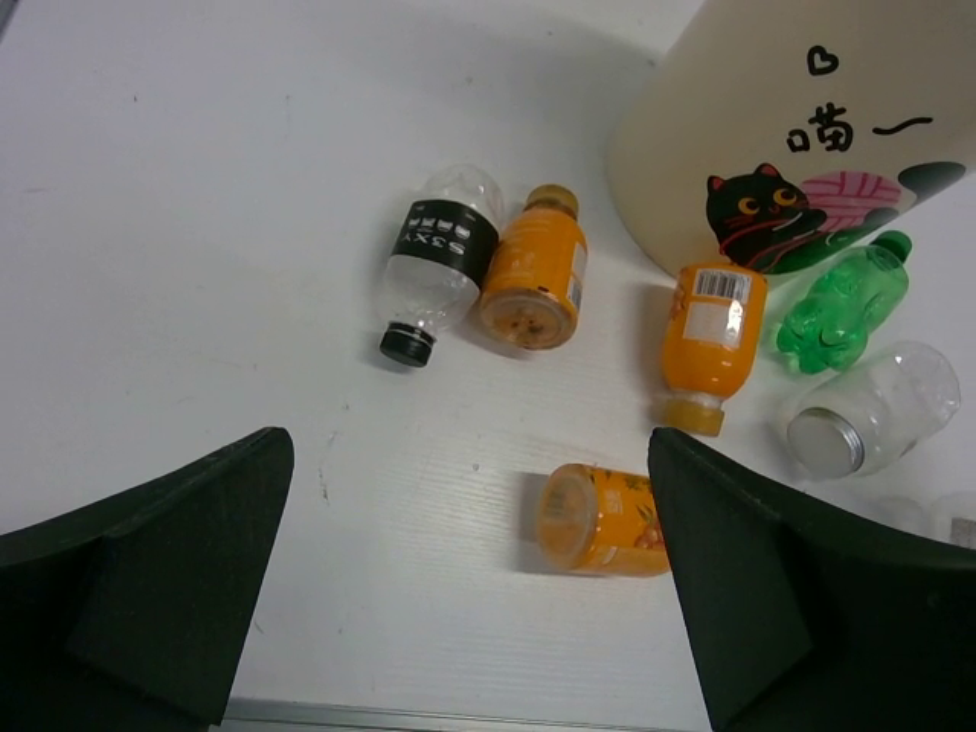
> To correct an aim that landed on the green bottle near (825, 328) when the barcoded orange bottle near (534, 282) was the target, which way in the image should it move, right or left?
Left
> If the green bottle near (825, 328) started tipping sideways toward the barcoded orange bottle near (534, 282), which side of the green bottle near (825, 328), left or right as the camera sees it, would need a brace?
Left
